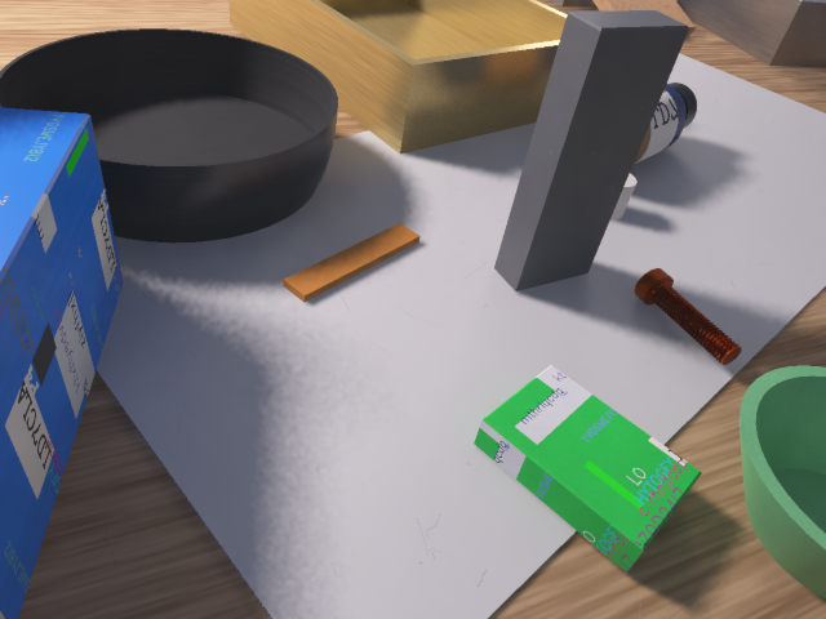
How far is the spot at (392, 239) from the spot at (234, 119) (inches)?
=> About 4.8 in.
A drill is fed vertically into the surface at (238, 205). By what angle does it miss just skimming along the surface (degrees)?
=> About 9 degrees.
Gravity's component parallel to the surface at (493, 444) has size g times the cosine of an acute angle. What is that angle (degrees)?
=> About 0 degrees.
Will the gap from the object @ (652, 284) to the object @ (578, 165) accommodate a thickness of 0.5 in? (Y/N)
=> Y.
